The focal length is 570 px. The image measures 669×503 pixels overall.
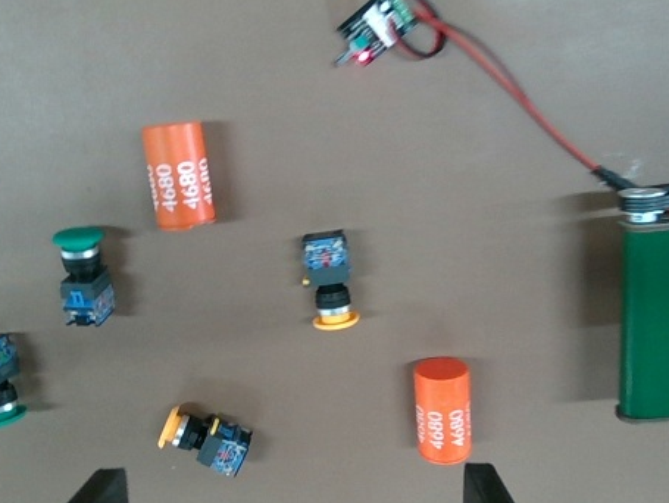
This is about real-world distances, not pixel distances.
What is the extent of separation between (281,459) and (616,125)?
412 mm

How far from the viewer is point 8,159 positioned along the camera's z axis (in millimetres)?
474

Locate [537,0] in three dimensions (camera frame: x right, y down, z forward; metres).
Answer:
(0.151, -0.186, 0.424)

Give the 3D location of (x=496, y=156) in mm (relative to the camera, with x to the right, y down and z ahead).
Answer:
(129, -75, 456)

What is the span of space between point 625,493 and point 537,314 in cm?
20.7

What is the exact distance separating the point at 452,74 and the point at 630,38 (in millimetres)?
134

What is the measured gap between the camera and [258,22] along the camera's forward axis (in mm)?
438

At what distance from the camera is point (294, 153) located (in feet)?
1.52

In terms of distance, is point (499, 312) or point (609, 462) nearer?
point (499, 312)

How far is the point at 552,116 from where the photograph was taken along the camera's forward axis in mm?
445

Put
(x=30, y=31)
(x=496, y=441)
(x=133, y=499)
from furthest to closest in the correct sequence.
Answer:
(x=133, y=499)
(x=496, y=441)
(x=30, y=31)

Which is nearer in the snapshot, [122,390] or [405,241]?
[405,241]

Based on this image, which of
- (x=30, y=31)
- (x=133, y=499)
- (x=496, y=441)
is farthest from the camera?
(x=133, y=499)

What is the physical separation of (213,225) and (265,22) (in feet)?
0.55

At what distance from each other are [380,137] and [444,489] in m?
0.34

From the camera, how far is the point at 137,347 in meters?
0.52

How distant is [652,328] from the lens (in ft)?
1.37

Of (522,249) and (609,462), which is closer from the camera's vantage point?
(522,249)

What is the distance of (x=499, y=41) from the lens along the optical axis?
1.420ft

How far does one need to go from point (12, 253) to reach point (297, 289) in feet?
0.83

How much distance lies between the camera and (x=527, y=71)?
0.44m

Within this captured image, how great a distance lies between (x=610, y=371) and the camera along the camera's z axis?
0.50 metres

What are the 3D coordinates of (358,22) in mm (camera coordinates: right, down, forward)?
(18, -170, 426)
